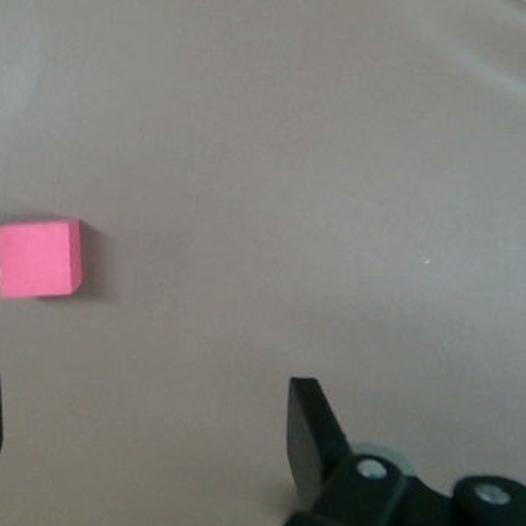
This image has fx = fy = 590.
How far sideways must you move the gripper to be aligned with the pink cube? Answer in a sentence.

The lateral shift required before the jaws line up with the pink cube is 10.6 cm left.

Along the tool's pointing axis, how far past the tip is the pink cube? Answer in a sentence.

The approach-axis offset between the TCP and the pink cube is 31.9 cm.

